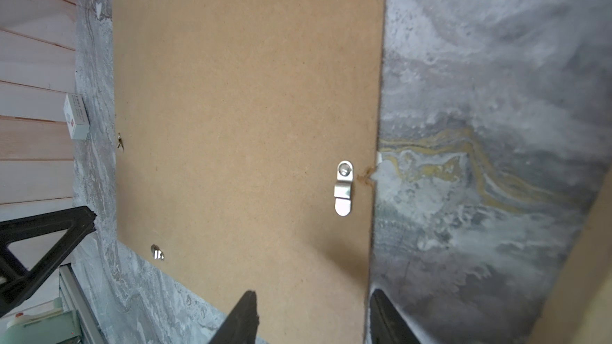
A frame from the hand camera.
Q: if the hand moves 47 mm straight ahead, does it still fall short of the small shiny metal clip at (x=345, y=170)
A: nope
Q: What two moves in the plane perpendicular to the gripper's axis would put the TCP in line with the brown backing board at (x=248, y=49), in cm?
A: left: 3.6, up: 8.5
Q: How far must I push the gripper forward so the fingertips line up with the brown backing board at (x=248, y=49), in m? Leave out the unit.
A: 0.091
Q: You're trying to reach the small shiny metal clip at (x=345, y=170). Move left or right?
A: right
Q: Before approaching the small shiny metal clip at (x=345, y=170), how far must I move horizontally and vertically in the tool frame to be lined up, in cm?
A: right: 1.7, up: 3.8
